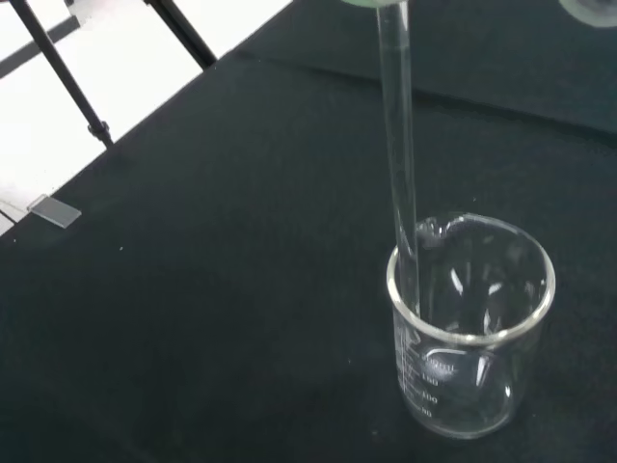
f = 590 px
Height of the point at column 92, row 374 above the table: 0mm
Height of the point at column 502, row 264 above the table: 78mm
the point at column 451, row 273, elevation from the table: 65mm
